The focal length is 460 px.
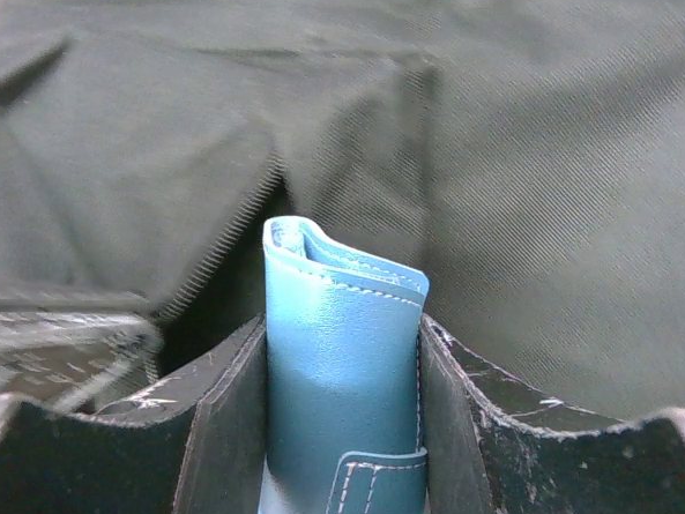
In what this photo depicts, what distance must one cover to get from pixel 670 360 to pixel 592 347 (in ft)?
0.079

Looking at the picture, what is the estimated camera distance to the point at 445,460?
3.73 inches

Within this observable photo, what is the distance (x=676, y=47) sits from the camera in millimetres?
145

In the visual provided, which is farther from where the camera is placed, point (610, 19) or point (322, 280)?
point (610, 19)

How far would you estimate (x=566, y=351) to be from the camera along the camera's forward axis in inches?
6.40

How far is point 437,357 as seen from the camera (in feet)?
0.342

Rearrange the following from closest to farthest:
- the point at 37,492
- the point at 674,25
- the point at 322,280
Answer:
the point at 37,492 → the point at 322,280 → the point at 674,25

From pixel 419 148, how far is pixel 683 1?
93 mm

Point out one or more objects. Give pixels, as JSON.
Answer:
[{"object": "blue pencil case", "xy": [334, 273]}]

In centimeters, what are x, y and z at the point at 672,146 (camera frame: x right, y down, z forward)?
(11.1, -3.7, 15.0)

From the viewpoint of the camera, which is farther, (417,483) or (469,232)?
(469,232)

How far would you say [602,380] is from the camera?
0.157m

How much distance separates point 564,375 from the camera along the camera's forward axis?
0.532 ft

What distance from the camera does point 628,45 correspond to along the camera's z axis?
5.87 inches

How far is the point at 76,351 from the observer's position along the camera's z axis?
11.0cm

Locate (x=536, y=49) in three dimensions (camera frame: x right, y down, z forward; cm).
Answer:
(6.8, -7.3, 15.8)

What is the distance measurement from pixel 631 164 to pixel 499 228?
0.048 m
